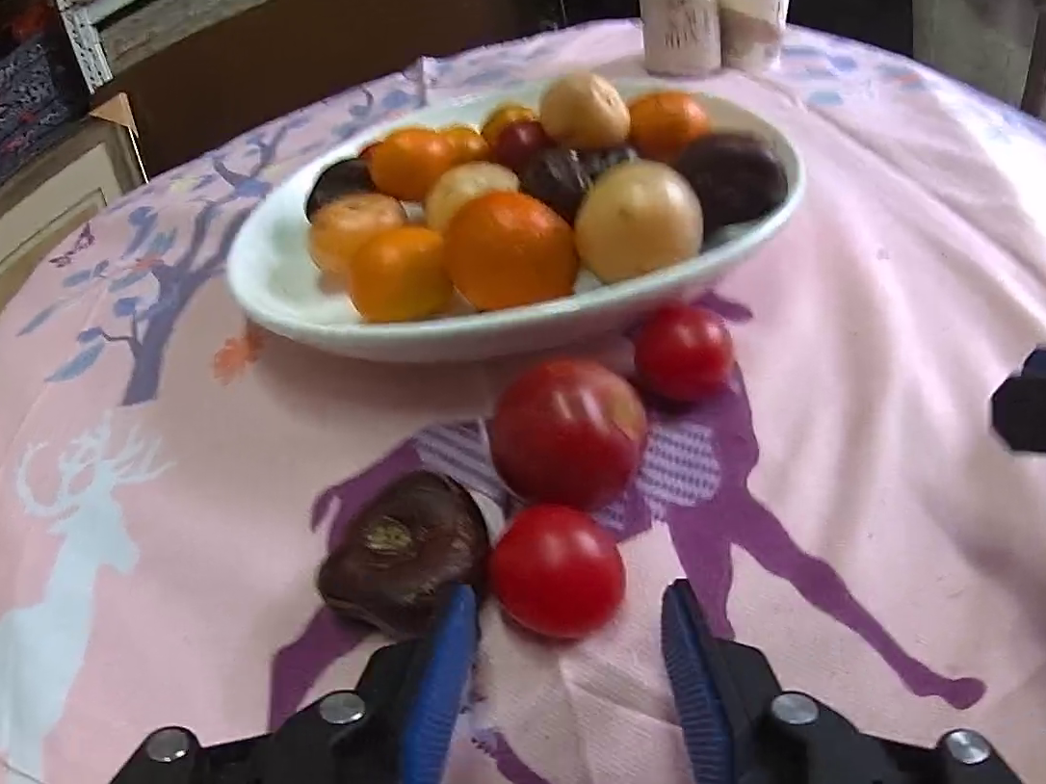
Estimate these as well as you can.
### Two claims: the paper cup at pixel x=753, y=17 is to the left of the dark brown fruit at pixel x=404, y=552, or the paper cup at pixel x=753, y=17 is to the right of the dark brown fruit at pixel x=404, y=552, from the camera's view. Which direction appears in the true claim: right or left?
right

### If a detector's box slid from the red apple at pixel x=570, y=431 onto the paper cup at pixel x=753, y=17 by mistake, did it slide left or right?
right

### With one ping from a sonar on the camera, would it pick up the echo off the paper cup at pixel x=753, y=17 after the one off the small red tomato at pixel x=558, y=571?
yes

### After rotating the picture half a turn, is the red apple at pixel x=570, y=431 on the left or right of the dark brown fruit at pixel x=404, y=552?
left

